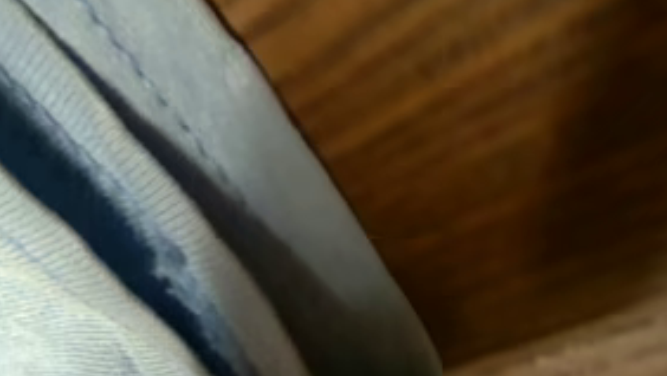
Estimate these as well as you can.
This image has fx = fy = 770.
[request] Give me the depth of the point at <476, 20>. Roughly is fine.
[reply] ~6 cm.
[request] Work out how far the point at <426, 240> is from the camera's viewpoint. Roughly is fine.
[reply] ~8 cm.
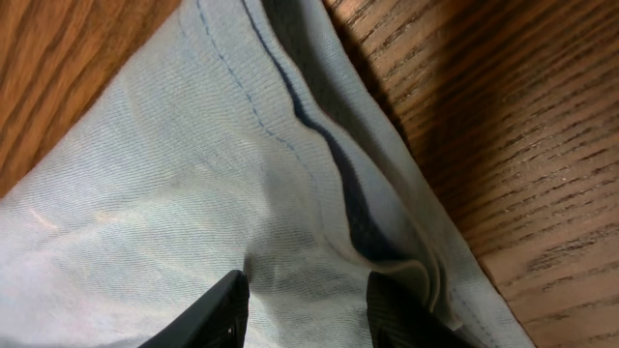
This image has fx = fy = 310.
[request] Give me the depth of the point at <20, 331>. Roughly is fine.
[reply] ~23 cm.
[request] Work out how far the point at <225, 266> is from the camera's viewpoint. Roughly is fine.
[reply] ~11 cm.
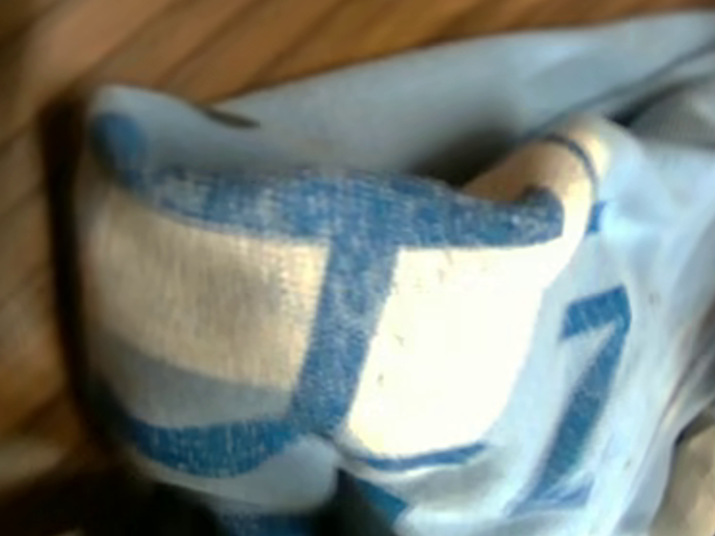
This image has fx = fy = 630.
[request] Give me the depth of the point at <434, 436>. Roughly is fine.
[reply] ~10 cm.
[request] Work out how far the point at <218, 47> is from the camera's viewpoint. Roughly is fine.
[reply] ~8 cm.
